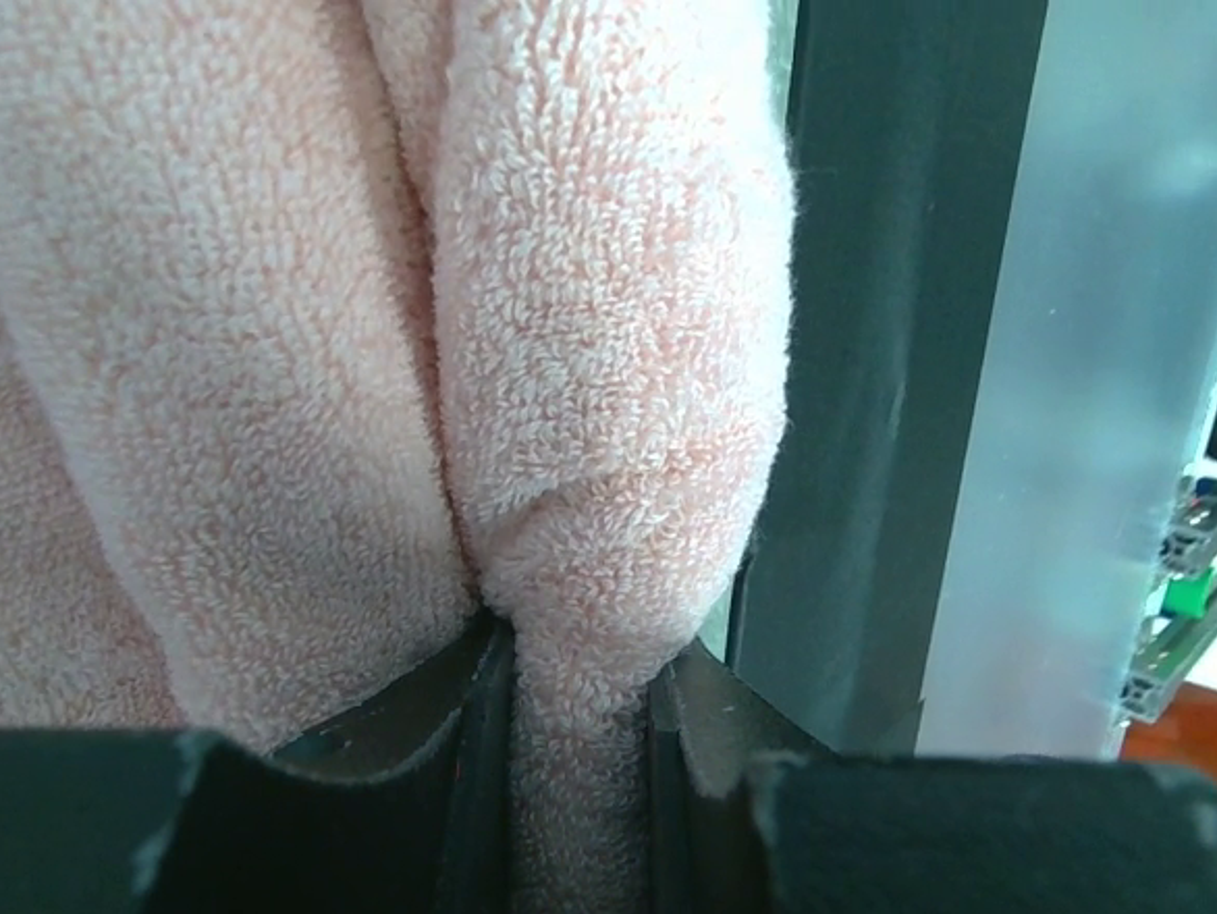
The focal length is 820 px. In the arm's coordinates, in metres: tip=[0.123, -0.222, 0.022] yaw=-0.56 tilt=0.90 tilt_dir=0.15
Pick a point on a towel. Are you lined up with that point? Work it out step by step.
Towel: at (374, 310)
Where the gripper would land if it went straight down: (536, 571)
Error right in the picture ≈ -0.041 m
Error up in the picture ≈ 0.056 m
Picture right, in the arm's axes = (cos(yaw), sin(yaw)) = (cos(-0.56), sin(-0.56)) = (0.847, -0.531)
Picture up, in the arm's axes = (-sin(yaw), cos(yaw)) = (0.531, 0.847)
Move = error right × picture right + error up × picture up = -0.041 × (0.847, -0.531) + 0.056 × (0.531, 0.847) = (-0.005, 0.069) m
Goal = tip + move = (0.123, -0.222) + (-0.005, 0.069) = (0.118, -0.153) m
Length of the move = √((-0.005)² + 0.069²) = 0.069 m
Lined up (within 0.02 m)? 0.069 ≥ 0.02, so no
